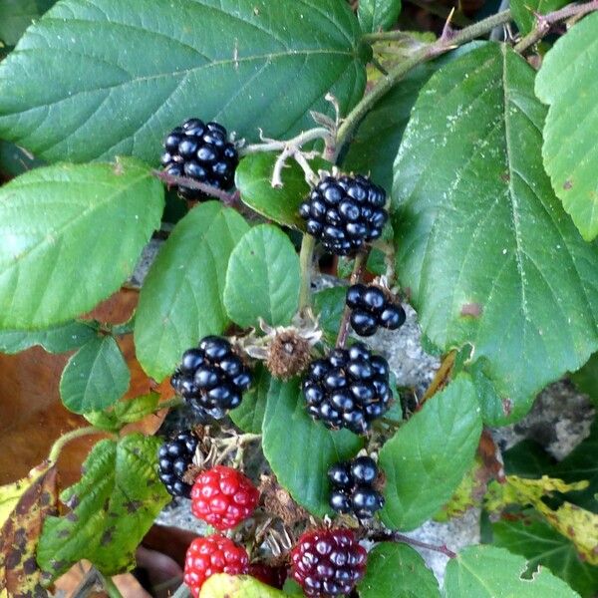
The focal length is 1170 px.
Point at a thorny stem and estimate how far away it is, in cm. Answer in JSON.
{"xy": [413, 62], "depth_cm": 28.5}
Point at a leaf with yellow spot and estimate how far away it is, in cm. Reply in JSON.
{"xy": [237, 587], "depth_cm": 24.5}
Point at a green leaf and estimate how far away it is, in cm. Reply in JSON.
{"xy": [186, 287], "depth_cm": 25.5}
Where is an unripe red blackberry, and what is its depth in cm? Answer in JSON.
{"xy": [328, 562], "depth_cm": 24.5}
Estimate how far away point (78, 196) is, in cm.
24.6
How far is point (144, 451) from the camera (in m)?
0.299
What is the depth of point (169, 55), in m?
0.281
